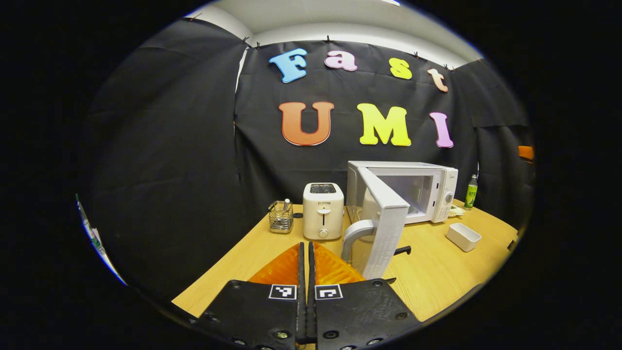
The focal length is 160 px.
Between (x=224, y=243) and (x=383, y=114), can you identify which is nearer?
(x=224, y=243)

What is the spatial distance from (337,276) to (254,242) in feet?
1.329

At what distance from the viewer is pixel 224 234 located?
2.279ft

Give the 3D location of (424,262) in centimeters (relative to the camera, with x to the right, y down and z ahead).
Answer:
(29.5, 24.4, 25.3)

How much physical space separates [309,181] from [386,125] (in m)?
0.591

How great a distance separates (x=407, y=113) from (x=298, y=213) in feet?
3.057

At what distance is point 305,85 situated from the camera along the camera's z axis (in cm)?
77.8

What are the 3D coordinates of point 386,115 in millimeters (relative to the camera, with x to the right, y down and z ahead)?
(463, -427, 779)

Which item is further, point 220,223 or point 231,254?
point 220,223

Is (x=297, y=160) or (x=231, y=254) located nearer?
(x=231, y=254)

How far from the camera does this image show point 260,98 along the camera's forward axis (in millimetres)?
775

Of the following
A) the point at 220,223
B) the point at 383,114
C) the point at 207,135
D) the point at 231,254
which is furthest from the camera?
the point at 383,114

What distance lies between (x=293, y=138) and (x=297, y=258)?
2.567 feet

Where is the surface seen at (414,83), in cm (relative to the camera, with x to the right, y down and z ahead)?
(75.4, -76.6, 70.6)

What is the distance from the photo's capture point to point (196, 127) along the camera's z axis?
1.717ft

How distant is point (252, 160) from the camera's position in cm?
83.7

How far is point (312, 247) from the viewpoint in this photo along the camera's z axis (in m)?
0.128

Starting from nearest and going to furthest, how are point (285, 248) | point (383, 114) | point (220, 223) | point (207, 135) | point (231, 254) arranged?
point (231, 254) < point (285, 248) < point (207, 135) < point (220, 223) < point (383, 114)

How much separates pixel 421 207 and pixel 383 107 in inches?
26.91

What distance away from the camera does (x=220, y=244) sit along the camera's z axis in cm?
65.7

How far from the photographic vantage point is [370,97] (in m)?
0.767

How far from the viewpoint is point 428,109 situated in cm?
72.1

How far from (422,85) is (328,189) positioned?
111.9 centimetres
